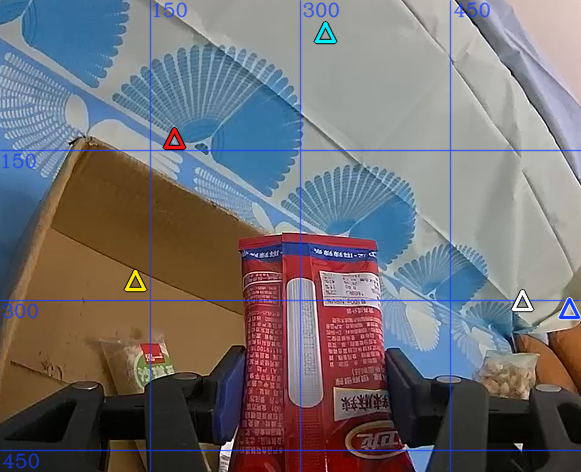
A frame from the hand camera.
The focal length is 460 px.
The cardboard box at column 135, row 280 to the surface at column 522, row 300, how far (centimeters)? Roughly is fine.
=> 105
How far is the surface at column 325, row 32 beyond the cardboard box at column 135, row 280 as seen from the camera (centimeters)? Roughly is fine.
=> 17
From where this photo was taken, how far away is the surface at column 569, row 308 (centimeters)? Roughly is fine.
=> 117
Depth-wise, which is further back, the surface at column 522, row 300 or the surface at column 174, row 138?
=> surface at column 522, row 300
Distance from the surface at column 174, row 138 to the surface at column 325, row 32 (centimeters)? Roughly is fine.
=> 25
